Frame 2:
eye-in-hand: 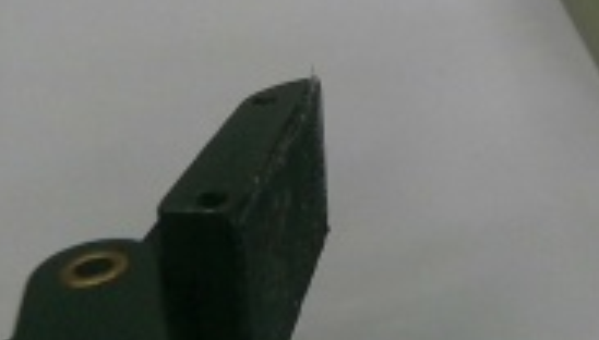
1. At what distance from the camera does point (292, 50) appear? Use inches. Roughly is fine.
7 in
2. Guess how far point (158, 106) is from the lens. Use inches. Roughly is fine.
7 in
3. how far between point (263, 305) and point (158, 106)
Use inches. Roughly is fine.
4 in
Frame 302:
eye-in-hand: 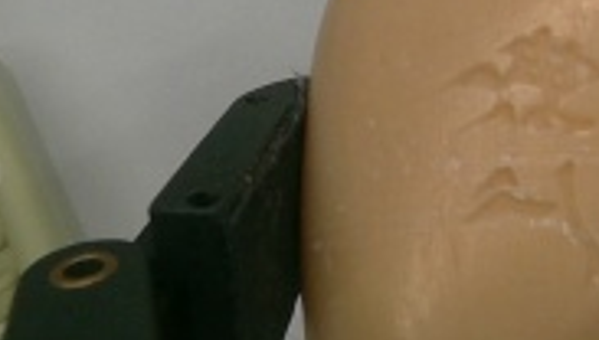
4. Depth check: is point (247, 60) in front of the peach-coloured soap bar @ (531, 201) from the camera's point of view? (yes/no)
no
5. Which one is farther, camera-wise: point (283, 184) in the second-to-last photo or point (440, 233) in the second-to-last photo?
point (440, 233) in the second-to-last photo
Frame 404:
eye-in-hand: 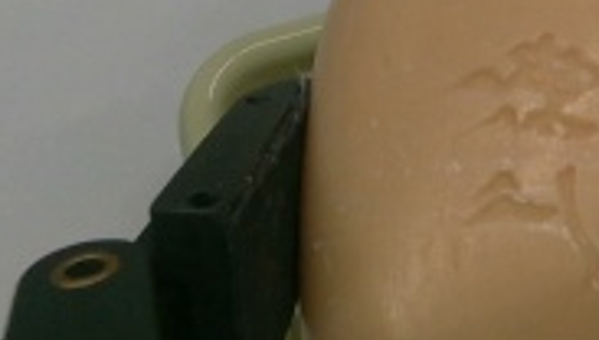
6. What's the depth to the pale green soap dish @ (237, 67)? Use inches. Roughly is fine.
6 in
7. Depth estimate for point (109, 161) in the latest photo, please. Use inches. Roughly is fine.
7 in
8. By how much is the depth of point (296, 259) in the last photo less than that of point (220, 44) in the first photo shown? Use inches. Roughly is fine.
4 in
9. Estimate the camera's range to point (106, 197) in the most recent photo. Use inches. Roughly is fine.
7 in
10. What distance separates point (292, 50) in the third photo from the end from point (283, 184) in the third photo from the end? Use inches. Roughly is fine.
4 in
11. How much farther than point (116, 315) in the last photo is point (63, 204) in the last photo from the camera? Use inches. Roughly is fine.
4 in
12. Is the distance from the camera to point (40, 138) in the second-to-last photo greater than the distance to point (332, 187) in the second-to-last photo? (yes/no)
yes
